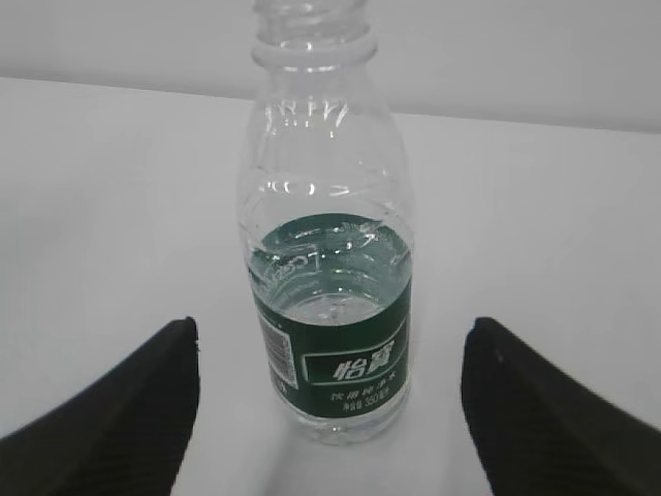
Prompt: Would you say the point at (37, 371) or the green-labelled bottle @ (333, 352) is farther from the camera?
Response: The more distant is the point at (37, 371).

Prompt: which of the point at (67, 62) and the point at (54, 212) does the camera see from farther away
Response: Farther: the point at (67, 62)

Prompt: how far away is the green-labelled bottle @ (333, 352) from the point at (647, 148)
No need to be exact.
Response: Roughly 345 mm.

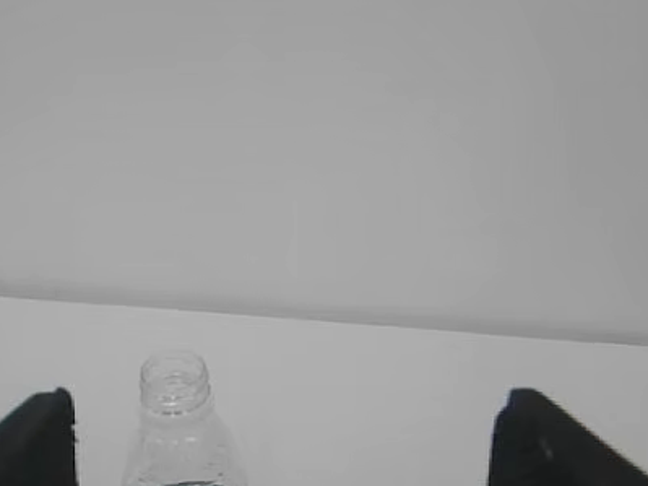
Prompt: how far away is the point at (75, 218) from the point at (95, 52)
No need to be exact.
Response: Roughly 148 mm.

